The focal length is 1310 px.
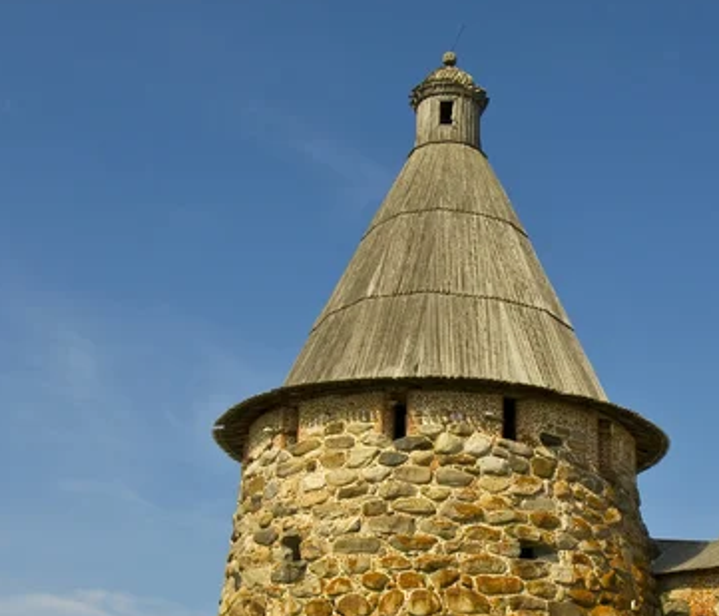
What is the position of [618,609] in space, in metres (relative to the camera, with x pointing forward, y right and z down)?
(13.92, 2.79, 3.24)

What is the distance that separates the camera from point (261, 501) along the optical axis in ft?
48.3

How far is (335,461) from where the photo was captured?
14021mm

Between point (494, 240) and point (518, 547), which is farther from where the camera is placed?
point (494, 240)

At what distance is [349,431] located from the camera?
14112 mm

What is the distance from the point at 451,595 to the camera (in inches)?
514

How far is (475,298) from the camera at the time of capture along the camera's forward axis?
50.0 ft

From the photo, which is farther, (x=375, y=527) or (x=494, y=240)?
(x=494, y=240)

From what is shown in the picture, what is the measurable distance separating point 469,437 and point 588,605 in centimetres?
216

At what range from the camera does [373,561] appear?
1330 cm

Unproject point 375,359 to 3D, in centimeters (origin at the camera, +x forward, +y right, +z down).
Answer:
(1438, 18, 57)

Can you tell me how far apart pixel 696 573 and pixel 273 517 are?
5.00 m

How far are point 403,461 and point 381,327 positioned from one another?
1.83 meters

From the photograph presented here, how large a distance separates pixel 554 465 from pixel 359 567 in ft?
7.98

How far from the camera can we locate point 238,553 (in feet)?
49.0

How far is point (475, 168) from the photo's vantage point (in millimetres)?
17579

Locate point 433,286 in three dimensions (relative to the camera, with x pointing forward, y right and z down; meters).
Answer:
(15.34, 0.86, -0.25)

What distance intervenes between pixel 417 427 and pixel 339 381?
39.2 inches

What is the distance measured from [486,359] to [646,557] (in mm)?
3235

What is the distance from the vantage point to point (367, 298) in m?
15.6
